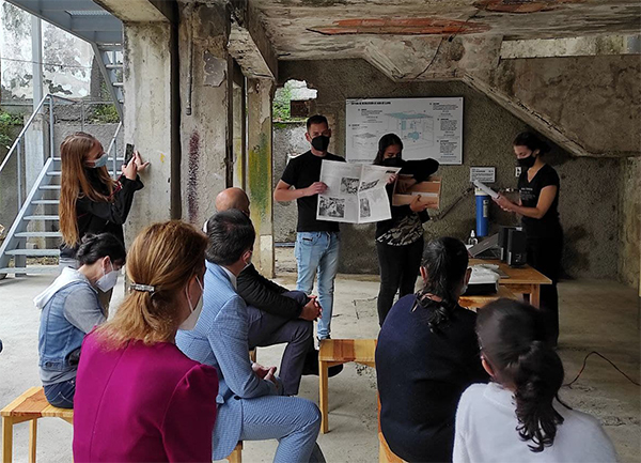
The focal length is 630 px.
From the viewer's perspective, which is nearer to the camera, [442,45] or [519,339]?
[519,339]

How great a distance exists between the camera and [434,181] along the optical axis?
4352 mm

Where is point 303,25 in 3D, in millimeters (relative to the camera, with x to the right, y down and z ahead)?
(-148, -1842, 5625)

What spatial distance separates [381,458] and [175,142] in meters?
2.34

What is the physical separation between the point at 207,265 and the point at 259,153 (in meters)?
5.41

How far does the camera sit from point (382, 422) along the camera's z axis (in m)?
2.17

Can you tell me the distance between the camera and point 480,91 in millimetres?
7551

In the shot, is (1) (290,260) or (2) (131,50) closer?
(2) (131,50)

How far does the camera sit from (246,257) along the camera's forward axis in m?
2.48

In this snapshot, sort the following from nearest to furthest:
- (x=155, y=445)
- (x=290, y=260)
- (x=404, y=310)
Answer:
(x=155, y=445), (x=404, y=310), (x=290, y=260)

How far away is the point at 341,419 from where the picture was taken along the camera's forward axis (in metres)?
3.44

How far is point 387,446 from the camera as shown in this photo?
225 centimetres

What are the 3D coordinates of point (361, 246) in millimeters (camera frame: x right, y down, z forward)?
(520, 189, 7961)

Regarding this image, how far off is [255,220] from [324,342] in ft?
15.2

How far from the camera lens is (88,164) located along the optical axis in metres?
3.37

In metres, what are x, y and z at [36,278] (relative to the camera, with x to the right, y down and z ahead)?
(-3.53, 0.59, 7.84)

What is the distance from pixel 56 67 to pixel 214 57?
14044mm

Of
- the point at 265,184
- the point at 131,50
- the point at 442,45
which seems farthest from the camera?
the point at 265,184

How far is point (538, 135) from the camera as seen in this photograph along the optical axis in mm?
7672

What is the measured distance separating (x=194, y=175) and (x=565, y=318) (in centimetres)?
371

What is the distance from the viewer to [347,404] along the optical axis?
3645 mm

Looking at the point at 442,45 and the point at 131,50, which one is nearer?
the point at 131,50

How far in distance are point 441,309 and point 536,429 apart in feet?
2.25
